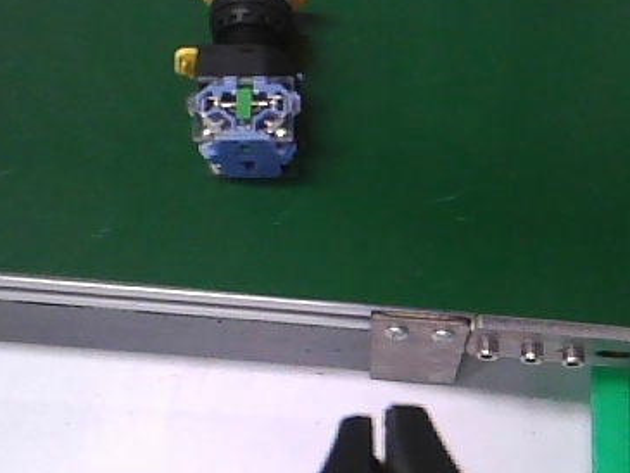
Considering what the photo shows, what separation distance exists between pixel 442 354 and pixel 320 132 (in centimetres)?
8.9

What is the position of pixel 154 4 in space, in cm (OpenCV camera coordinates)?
(-6.0, -8.7, 32.5)

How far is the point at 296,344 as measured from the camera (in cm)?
30.9

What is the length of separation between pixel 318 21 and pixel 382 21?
24 millimetres

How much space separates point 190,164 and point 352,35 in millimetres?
78

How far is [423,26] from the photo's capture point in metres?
0.317

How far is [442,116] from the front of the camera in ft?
0.988

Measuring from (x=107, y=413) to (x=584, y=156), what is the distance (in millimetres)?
202

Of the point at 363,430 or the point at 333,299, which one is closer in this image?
the point at 363,430

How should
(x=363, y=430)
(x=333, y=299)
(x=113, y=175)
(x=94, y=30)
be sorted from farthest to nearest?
(x=94, y=30), (x=113, y=175), (x=333, y=299), (x=363, y=430)

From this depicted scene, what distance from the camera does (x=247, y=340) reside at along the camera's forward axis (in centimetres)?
31.0

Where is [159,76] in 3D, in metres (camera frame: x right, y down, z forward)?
(-0.055, -0.057, 0.312)

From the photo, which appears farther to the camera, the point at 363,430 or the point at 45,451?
the point at 45,451

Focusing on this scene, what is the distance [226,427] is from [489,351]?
11.2 centimetres

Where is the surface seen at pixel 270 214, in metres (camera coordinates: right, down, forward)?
(-0.015, -0.007, 0.288)

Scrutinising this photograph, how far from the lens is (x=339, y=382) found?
33.5cm

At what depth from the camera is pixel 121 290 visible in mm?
281

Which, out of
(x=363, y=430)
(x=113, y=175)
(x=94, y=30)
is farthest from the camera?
(x=94, y=30)

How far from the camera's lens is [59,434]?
1.081 ft

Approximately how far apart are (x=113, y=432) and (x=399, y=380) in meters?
0.111

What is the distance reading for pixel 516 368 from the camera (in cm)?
33.1

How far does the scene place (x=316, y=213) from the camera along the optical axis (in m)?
0.287

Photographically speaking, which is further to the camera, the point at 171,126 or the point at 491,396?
the point at 491,396
